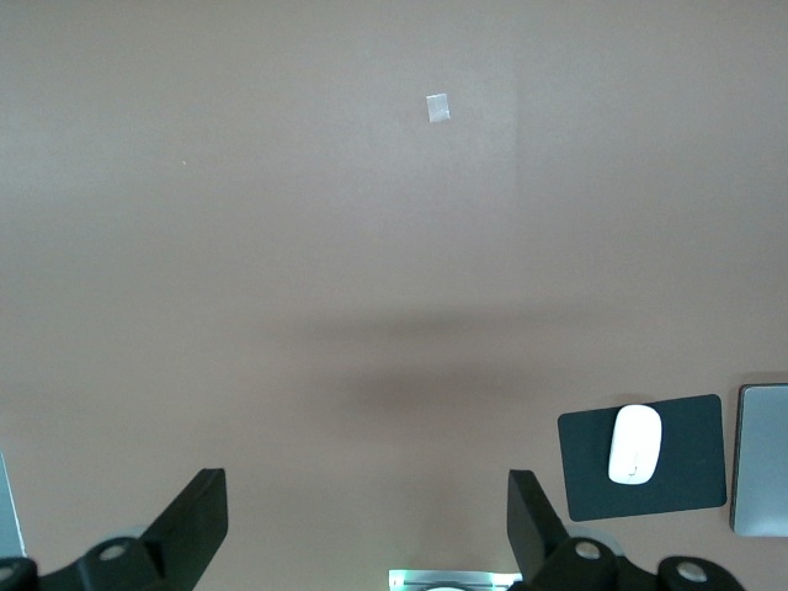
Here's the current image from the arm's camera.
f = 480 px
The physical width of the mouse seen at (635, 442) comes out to 60 millimeters.
